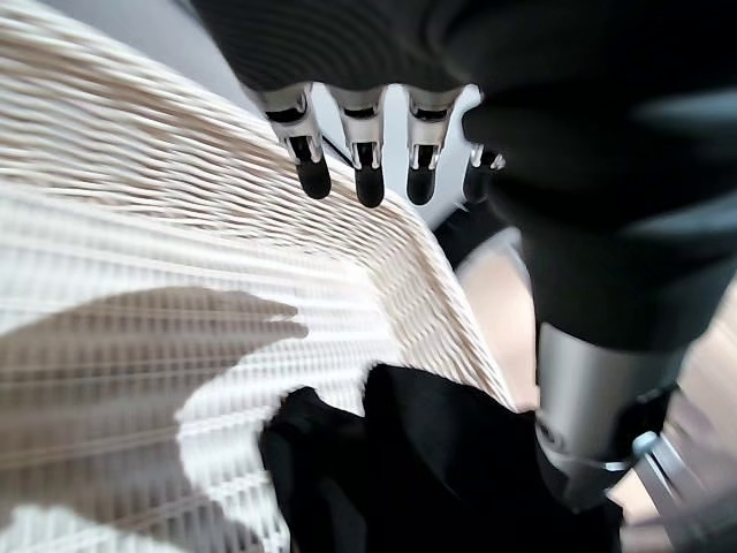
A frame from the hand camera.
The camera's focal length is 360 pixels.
> Nearer to camera: the spot at column 270, row 89, or the spot at column 192, row 356?
the spot at column 270, row 89
> What's the range from the camera to the spot at column 272, row 368?
21.6 cm
> what's the gap in depth from the spot at column 96, row 519 to the spot at column 253, row 195
11.0 cm
